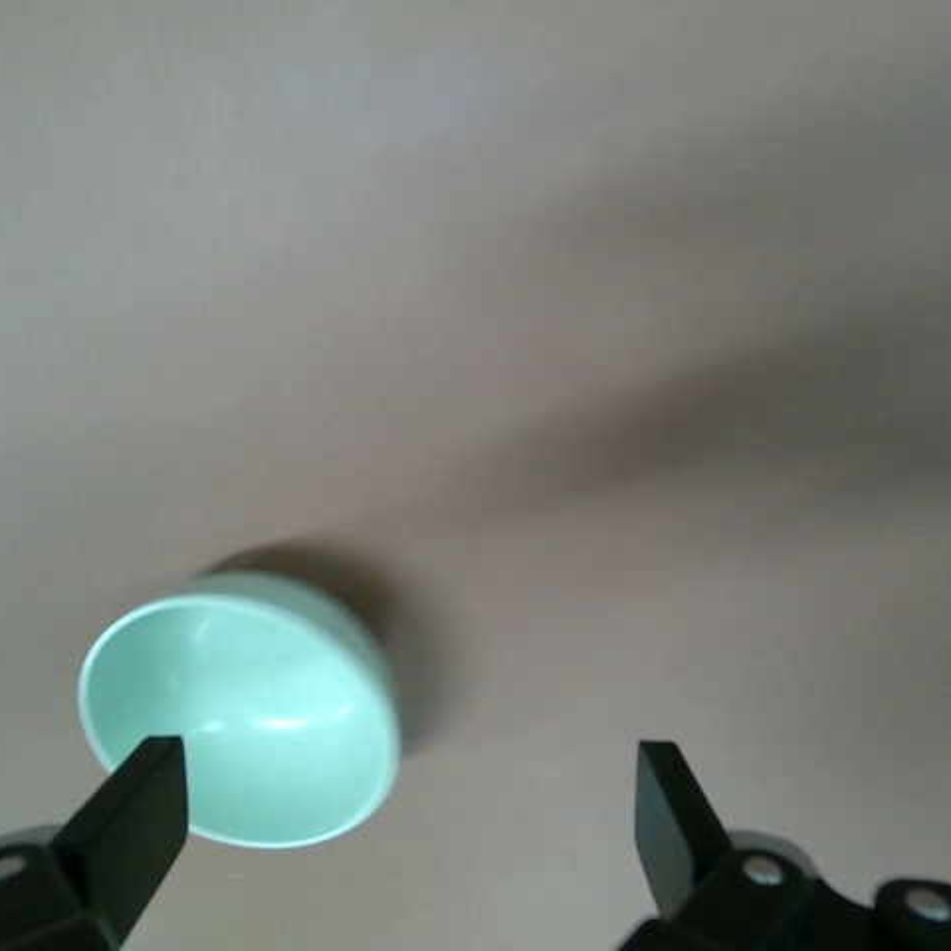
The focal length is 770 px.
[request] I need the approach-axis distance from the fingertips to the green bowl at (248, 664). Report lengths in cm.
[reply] ~17.6 centimetres
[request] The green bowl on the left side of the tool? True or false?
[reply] true
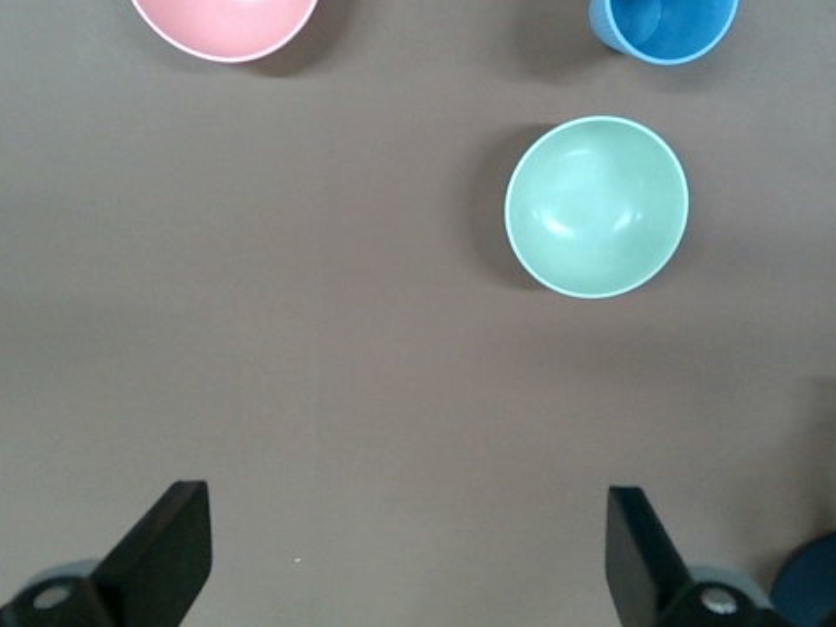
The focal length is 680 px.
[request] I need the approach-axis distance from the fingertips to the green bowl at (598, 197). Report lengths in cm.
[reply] ~38.7 centimetres
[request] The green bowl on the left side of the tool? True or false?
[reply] false
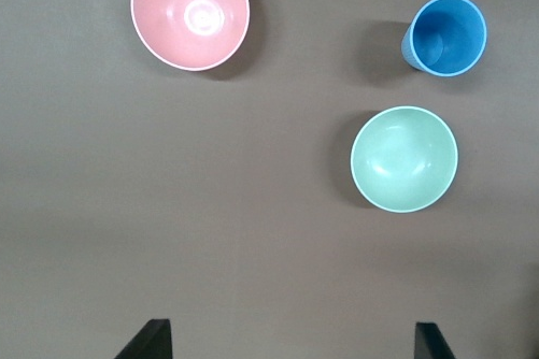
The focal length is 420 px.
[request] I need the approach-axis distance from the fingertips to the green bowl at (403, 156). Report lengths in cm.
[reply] ~41.1 centimetres
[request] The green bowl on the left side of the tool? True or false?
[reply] false
